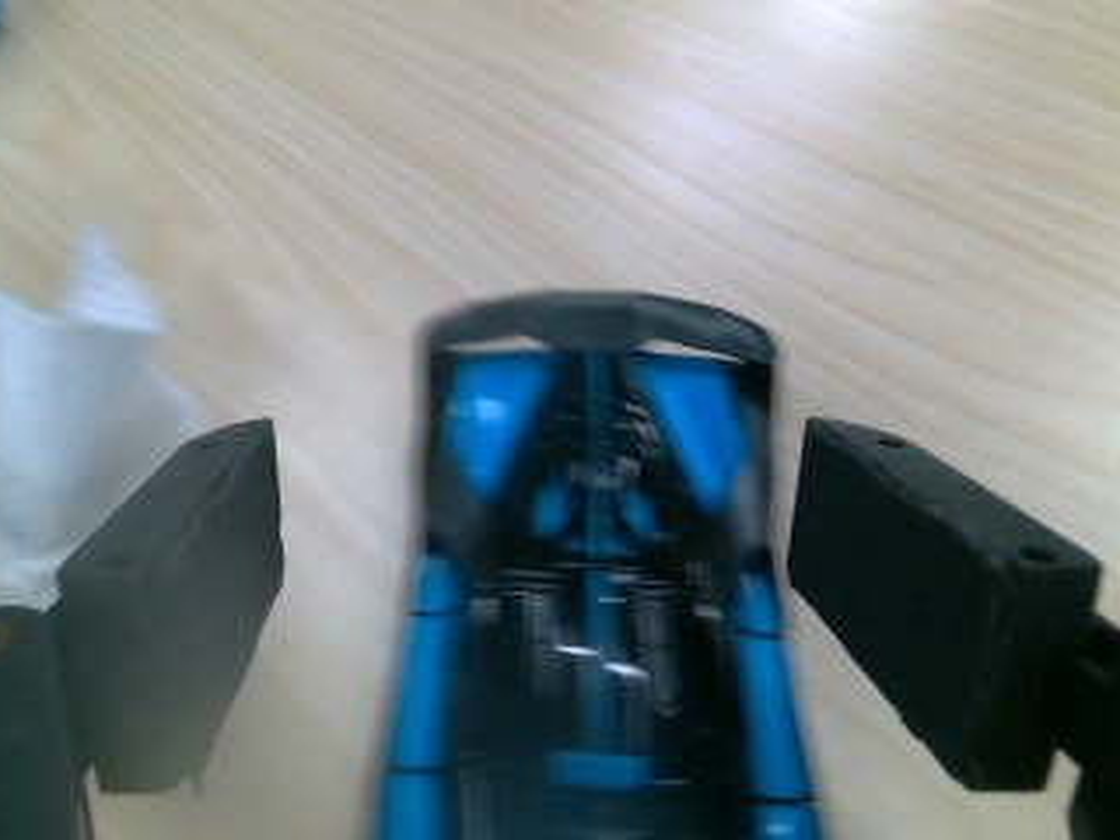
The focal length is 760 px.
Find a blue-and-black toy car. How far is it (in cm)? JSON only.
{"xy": [593, 722], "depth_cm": 10.9}
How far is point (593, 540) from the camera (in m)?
0.125
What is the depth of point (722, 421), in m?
0.136
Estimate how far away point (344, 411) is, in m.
0.179
